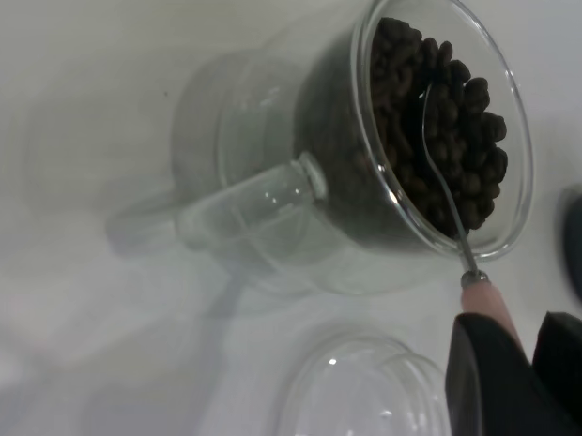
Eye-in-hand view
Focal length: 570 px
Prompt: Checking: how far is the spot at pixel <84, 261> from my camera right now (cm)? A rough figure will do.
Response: 18

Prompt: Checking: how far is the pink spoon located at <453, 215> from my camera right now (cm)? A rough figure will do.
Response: 17

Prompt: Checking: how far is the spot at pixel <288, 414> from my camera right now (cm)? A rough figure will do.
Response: 21

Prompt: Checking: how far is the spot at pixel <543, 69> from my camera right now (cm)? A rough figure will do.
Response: 40

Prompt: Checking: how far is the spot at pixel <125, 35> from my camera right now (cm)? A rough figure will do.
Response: 20

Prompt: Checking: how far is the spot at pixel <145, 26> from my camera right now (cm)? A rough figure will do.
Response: 21

